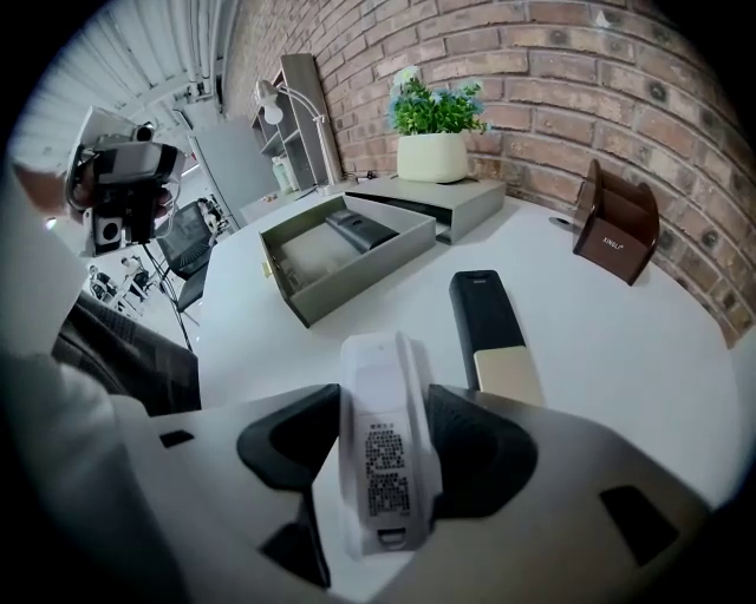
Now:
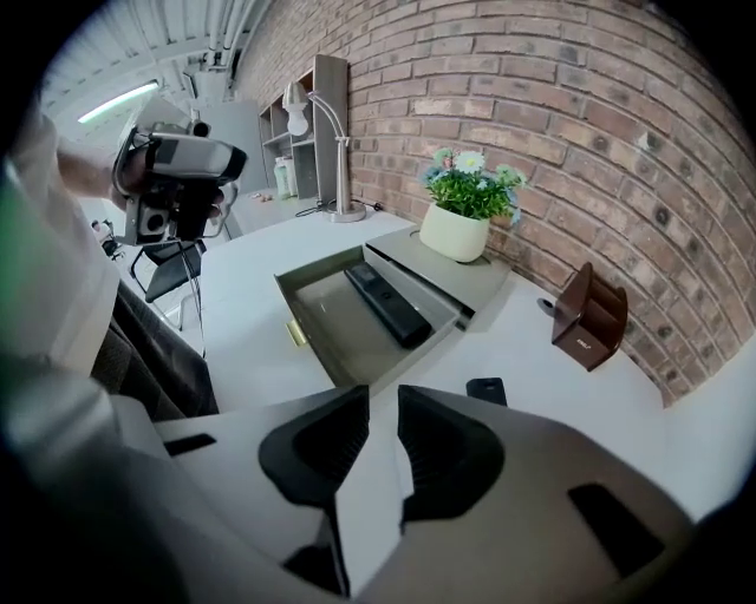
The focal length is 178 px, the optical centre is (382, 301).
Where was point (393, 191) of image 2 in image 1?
[381, 155]
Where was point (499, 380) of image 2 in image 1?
[493, 273]
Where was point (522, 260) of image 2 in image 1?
[523, 182]
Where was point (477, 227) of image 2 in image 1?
[448, 139]
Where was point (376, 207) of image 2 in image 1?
[369, 175]
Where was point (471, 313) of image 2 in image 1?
[447, 213]
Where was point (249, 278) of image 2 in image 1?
[247, 249]
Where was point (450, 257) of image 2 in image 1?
[429, 180]
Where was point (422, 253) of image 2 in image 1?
[401, 186]
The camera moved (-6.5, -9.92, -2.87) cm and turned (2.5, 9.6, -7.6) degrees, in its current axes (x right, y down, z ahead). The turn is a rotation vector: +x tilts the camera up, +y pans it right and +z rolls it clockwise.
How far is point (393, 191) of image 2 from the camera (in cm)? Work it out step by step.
In image 1: (381, 155)
Lens distortion: too large to triangulate
Estimated depth ≈ 55.2 cm
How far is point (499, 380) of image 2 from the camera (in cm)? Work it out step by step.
In image 1: (493, 273)
Lens distortion: too large to triangulate
Estimated depth ≈ 17.6 cm
